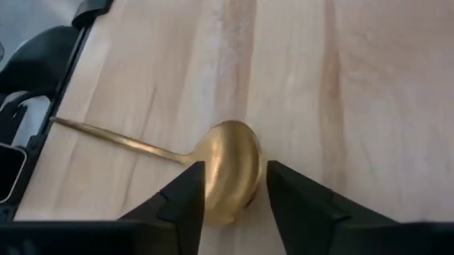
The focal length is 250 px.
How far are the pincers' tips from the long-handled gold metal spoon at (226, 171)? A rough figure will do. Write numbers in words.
four millimetres

